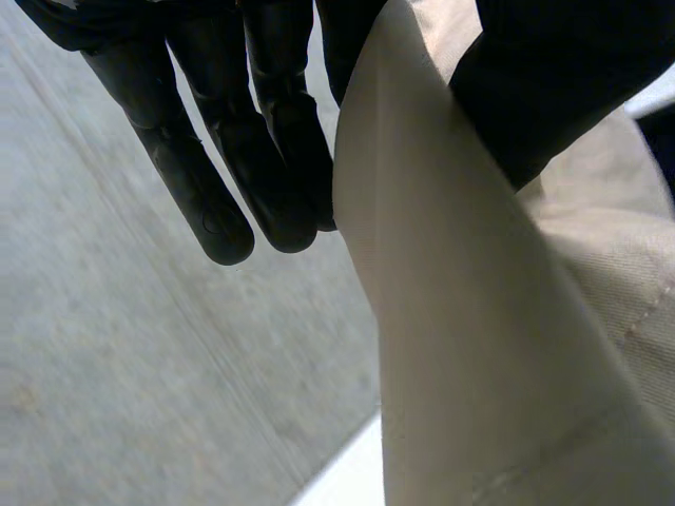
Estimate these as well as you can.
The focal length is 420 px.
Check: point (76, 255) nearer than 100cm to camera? Yep
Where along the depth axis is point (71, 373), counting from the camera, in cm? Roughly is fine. 61cm
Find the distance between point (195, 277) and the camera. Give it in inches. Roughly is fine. 28in
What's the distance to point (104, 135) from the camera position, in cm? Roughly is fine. 69cm
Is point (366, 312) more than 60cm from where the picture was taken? Yep
